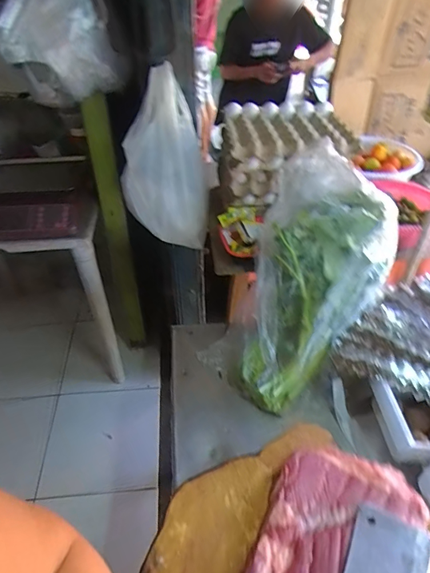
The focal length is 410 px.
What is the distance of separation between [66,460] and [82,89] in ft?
4.19

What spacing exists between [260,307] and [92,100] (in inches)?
28.21

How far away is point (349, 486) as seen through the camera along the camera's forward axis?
1.934 feet

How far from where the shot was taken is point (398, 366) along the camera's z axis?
0.73 m

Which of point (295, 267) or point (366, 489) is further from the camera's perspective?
point (295, 267)

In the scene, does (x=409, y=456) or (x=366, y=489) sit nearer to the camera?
(x=366, y=489)

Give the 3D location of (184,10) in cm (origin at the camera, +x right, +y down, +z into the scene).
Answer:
(-6.6, -60.1, 90.0)

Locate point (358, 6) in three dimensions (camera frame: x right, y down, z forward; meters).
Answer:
(0.359, -0.702, 1.039)

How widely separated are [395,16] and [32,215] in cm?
111.2

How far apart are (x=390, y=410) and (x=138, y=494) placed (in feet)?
3.09

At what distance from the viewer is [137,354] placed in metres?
1.73

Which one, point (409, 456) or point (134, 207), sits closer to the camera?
point (409, 456)

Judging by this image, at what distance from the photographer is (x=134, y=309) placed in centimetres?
165.1

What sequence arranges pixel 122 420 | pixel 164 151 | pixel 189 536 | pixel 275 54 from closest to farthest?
pixel 189 536
pixel 164 151
pixel 122 420
pixel 275 54

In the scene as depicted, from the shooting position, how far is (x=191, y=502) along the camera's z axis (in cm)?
60.4

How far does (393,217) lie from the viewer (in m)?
0.83

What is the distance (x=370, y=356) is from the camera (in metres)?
0.75

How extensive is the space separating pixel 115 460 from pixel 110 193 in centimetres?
97.9

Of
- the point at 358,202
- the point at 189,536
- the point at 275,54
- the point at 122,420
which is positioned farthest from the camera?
the point at 275,54

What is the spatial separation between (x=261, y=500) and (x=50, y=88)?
102.0 centimetres

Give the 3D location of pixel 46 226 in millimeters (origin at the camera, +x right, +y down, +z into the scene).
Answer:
(-478, -171, 1175)

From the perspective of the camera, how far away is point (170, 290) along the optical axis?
1481 millimetres

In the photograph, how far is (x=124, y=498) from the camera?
1.31m
